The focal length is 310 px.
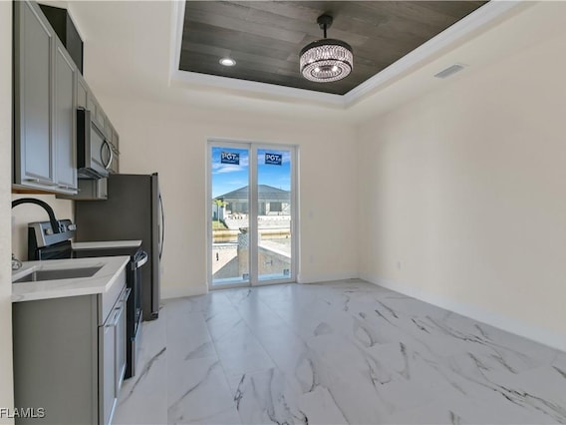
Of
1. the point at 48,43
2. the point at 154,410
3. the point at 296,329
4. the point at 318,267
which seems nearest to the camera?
the point at 48,43

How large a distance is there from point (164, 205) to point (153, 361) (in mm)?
2397

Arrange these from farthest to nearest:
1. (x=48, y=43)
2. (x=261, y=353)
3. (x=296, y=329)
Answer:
(x=296, y=329), (x=261, y=353), (x=48, y=43)

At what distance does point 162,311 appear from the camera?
397cm

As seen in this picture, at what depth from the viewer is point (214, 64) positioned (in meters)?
3.72

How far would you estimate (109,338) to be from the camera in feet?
5.74

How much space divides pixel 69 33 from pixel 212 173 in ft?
9.02

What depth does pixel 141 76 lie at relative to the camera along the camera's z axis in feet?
11.7

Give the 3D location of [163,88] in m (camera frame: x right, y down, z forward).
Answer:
(-1.47, -1.54, 3.94)

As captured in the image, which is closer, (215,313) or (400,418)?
(400,418)

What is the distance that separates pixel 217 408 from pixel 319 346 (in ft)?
3.81

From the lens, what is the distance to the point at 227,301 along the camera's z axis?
4.38 meters

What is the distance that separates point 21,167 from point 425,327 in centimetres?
360

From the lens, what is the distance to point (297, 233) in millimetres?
5471

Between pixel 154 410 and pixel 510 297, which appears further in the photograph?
pixel 510 297

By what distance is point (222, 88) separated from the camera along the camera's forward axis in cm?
410

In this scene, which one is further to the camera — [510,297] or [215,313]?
[215,313]

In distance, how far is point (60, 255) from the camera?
2719mm

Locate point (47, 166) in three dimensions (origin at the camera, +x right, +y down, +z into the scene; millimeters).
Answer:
(-1235, -244, 1693)

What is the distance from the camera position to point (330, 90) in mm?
4511

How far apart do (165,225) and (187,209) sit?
1.27ft

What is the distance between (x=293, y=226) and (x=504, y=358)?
11.5 feet

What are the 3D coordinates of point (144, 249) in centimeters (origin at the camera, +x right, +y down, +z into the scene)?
(-158, 43, 367)
